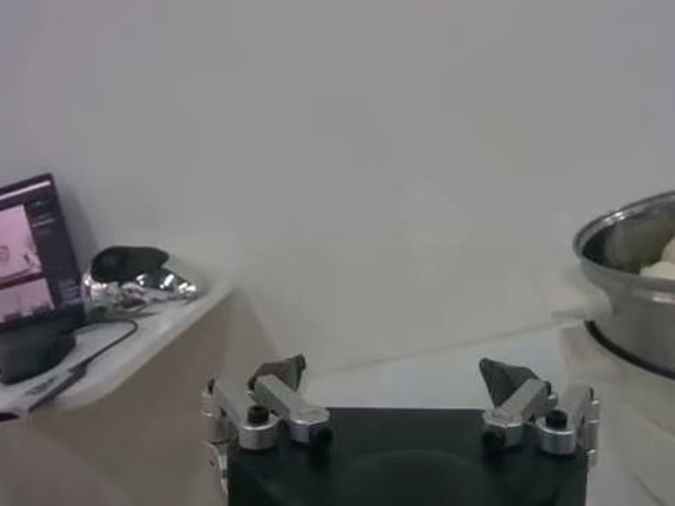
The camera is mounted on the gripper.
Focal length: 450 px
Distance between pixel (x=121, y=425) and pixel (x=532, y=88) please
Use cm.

93.8 centimetres

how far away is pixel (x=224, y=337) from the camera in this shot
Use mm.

818 millimetres

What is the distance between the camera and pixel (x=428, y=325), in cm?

74.9 centimetres

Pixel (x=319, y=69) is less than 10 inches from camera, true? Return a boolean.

False

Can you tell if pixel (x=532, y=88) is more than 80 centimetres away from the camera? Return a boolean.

False

